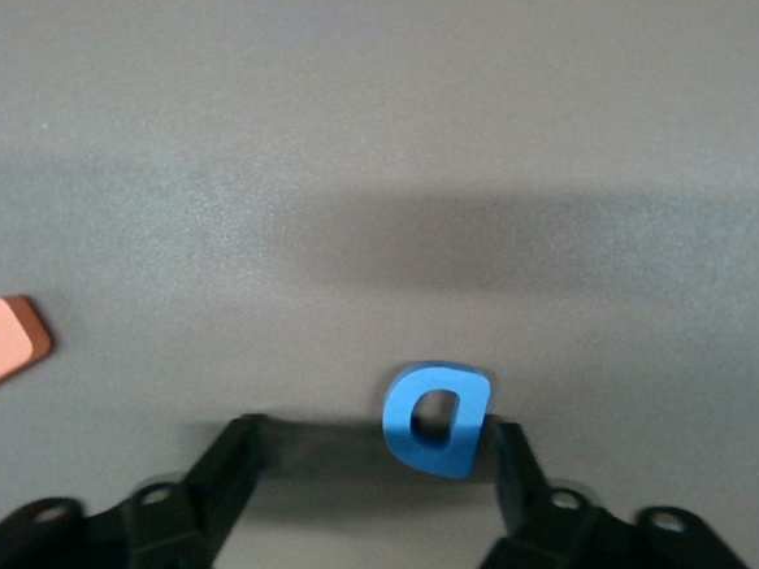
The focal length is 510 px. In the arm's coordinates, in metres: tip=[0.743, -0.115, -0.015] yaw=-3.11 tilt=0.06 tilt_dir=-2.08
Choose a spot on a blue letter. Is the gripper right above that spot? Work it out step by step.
Blue letter: at (450, 457)
Spot straight below the gripper: (375, 453)
Error right in the image ~ 0.023 m
Error up in the image ~ 0.005 m
Image right, in the arm's axes = (cos(yaw), sin(yaw)) = (cos(-3.11), sin(-3.11)) = (-1.000, -0.032)
Image up, in the arm's axes = (-sin(yaw), cos(yaw)) = (0.032, -1.000)
Move = error right * image right + error up * image up = 0.023 * (-1.000, -0.032) + 0.005 * (0.032, -1.000) = (-0.023, -0.006) m
Target = tip + move = (0.743, -0.115) + (-0.023, -0.006) = (0.720, -0.121) m
Distance to move = sqrt((-0.023)**2 + (-0.006)**2) = 0.024 m
Lined up (within 0.02 m)? 0.024 >= 0.02, so no
